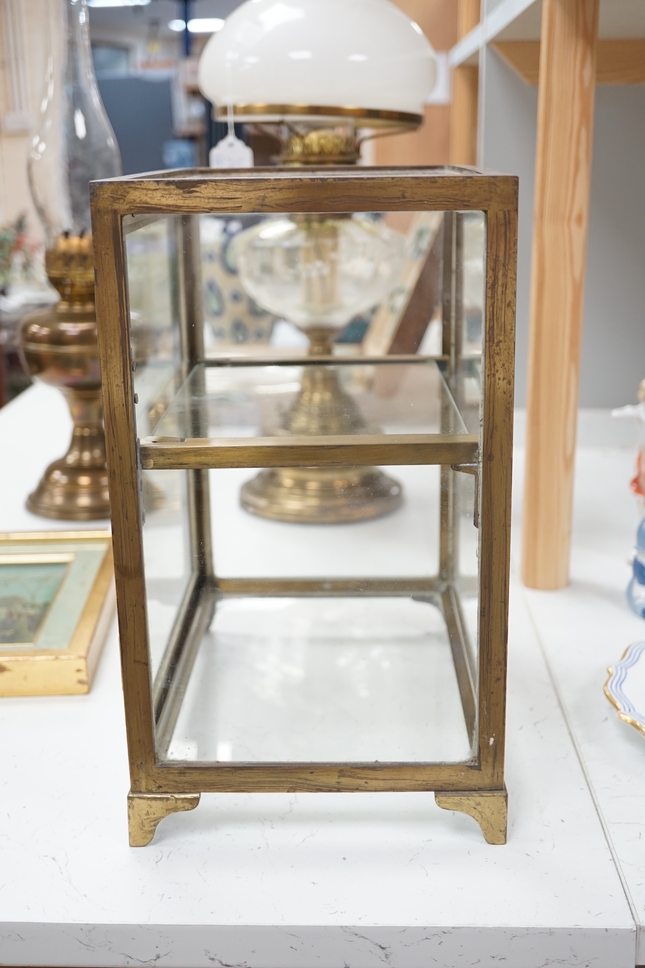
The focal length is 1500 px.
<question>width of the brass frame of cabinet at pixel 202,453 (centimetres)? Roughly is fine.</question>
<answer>23 centimetres</answer>
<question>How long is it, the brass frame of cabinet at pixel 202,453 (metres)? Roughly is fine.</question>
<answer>0.36 metres</answer>
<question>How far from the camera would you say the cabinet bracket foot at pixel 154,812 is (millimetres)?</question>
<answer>919 millimetres</answer>
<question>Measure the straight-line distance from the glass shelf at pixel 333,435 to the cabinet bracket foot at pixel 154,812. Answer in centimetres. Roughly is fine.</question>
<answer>26 centimetres</answer>
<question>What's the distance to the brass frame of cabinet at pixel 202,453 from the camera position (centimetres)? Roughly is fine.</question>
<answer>88 centimetres</answer>
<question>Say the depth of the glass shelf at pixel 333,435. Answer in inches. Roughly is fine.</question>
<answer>35 inches</answer>
